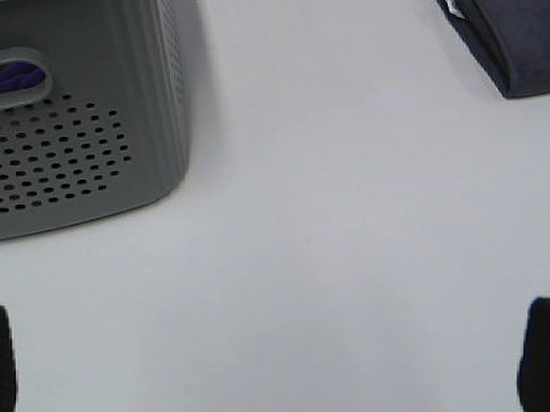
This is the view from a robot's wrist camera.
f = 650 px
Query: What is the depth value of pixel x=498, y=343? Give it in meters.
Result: About 0.386 meters.
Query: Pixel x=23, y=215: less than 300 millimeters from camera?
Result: No.
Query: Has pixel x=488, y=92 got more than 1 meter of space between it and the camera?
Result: No.
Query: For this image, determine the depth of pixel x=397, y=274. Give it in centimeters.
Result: About 41.6 centimeters.
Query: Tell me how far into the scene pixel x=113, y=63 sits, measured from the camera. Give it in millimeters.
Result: About 344 millimeters.
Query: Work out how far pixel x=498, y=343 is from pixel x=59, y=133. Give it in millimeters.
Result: About 280 millimeters.
